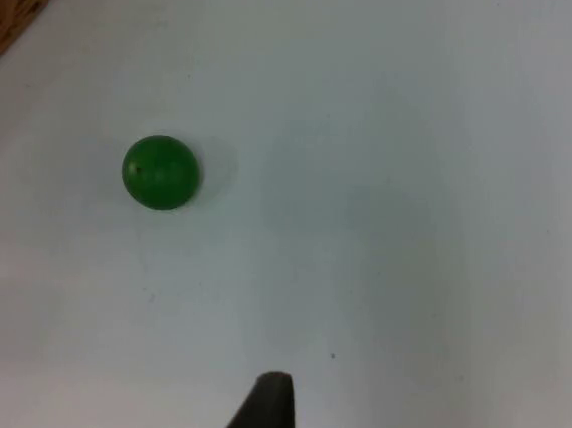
> Planning a pinch grasp: is the ball narrower than the 4.2 inches finger gap?
yep
> Depth reading at the ball?
13.8 inches
